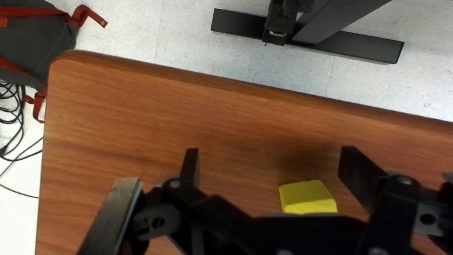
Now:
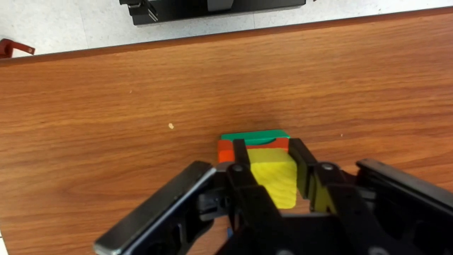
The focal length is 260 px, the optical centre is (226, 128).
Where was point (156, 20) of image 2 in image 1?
[233, 31]
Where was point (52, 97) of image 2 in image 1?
[159, 126]
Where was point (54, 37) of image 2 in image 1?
[129, 18]
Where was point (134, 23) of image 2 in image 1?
[211, 28]
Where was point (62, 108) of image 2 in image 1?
[165, 143]
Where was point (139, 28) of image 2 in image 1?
[214, 34]
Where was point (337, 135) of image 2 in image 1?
out of view
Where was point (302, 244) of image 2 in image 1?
on the gripper
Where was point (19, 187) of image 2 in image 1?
[75, 216]
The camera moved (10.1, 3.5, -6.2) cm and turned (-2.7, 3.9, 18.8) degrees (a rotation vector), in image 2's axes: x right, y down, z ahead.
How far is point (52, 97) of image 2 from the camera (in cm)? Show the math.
In image 1: (159, 126)
Lens distortion: small
With the camera's turn undone = (159, 126) rotated by (2.7, -3.9, -18.8) degrees = (141, 139)
Disparity in x = 141 - 52 = 89 px
Pixels from centre = 141 - 226 = -85 px
Depth = (focal length * move right - pixels from centre * move ahead) / disparity = (260 * 10.1 - (-85) * (-6.2)) / 89 = (2626 - 527) / 89 = 2099 / 89 = 23.6 cm
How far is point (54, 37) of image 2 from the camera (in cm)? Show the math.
In image 1: (129, 18)
Lens distortion: small
With the camera's turn undone = (129, 18) rotated by (2.7, -3.9, -18.8) degrees = (72, 42)
Disparity in x = 72 - 54 = 18 px
Pixels from centre = 72 - 226 = -154 px
Depth = (focal length * move right - pixels from centre * move ahead) / disparity = (260 * 10.1 - (-154) * (-6.2)) / 18 = (2626 - 954.8) / 18 = 1671.2 / 18 = 92.8 cm
